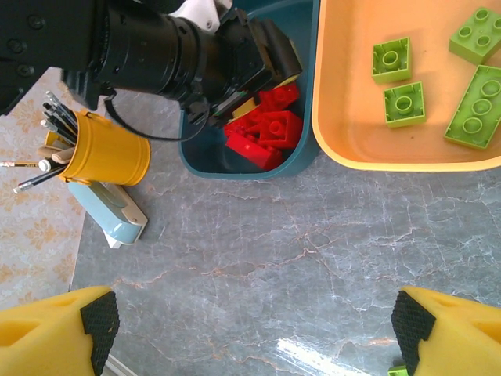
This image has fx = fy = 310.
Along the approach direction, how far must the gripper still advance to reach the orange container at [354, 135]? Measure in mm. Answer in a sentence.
Along the tool axis, the orange container at [354, 135] sits beyond the tool tip by 232 millimeters.
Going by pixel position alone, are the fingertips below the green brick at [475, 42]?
Yes.
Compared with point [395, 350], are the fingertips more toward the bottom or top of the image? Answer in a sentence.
The fingertips are closer to the top edge than point [395, 350].
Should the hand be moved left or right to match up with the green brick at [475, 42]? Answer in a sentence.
The side of the gripper that the green brick at [475, 42] is on is the right.
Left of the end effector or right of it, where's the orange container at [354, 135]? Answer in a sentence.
In the photo, the orange container at [354, 135] is found to the right of the gripper.
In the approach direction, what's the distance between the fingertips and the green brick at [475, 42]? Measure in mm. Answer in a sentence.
The gripper's remaining advance to be level with the green brick at [475, 42] is 202 millimeters.
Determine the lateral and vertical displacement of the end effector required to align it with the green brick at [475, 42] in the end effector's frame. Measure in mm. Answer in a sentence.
To center the green brick at [475, 42] on the tool axis, the gripper moves 179 millimeters to the right and 69 millimeters up.
